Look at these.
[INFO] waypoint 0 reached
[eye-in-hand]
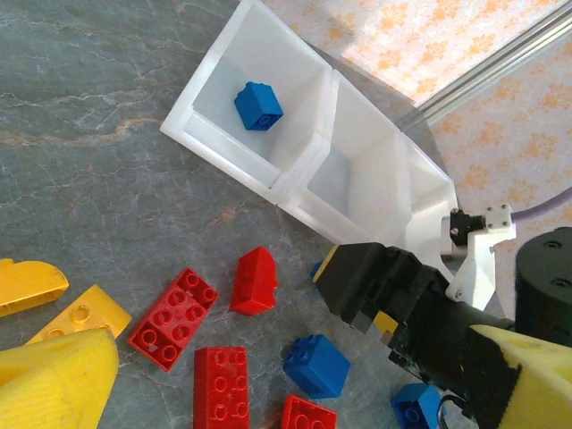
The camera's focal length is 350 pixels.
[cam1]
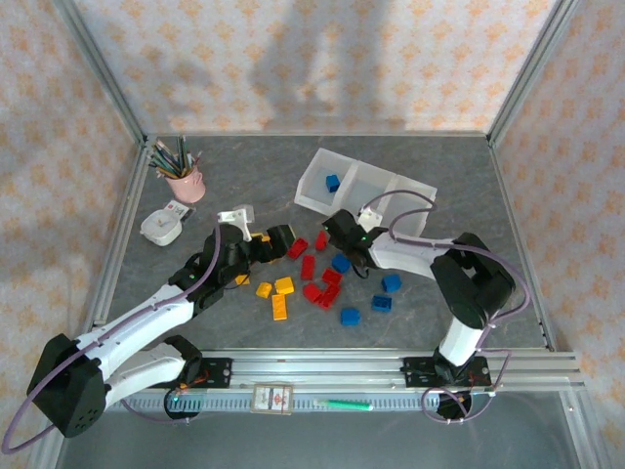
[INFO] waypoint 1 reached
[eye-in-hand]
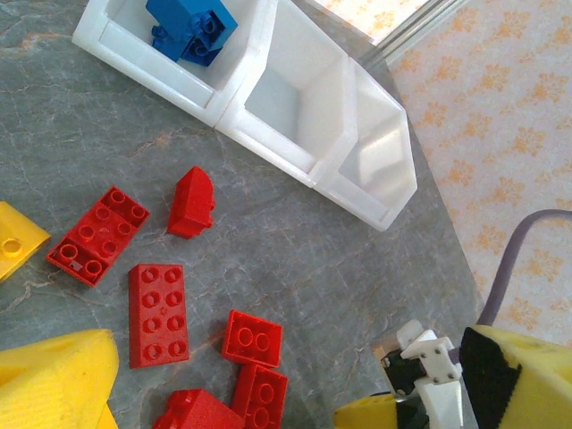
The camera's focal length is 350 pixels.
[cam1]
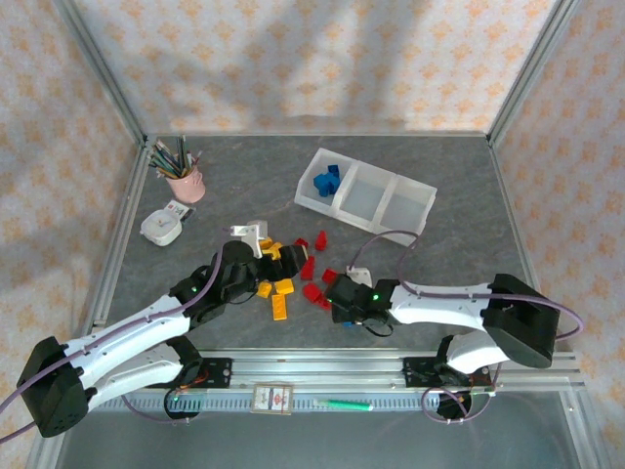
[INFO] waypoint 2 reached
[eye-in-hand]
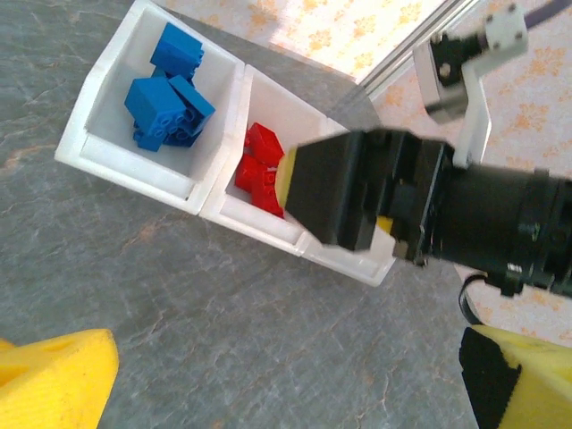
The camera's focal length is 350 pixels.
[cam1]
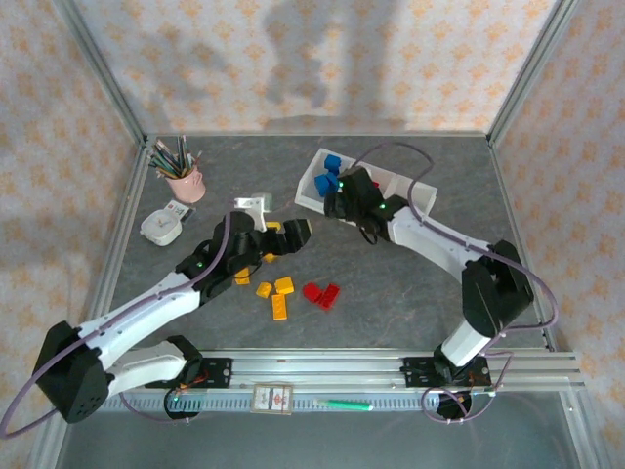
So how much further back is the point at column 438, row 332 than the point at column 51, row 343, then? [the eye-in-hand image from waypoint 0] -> 13.9 cm.
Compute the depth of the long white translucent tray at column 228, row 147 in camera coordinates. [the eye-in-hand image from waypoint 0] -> The camera is 29.7 cm from the long white translucent tray at column 228, row 147.
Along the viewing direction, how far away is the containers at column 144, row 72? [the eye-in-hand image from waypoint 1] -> I'd estimate 27.4 cm.
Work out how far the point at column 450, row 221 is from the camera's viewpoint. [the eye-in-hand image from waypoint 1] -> Its depth is about 66.1 cm.
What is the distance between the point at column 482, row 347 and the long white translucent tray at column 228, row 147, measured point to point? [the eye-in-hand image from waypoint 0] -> roughly 25.1 cm
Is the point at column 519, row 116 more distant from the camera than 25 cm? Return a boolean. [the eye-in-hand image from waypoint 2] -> true
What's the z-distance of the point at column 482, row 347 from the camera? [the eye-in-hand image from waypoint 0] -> Looks like 8.1 cm.
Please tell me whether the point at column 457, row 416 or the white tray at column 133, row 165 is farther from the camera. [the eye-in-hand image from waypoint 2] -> Looks like the point at column 457, row 416.
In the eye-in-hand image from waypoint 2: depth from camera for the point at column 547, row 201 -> Approximately 15.7 cm.
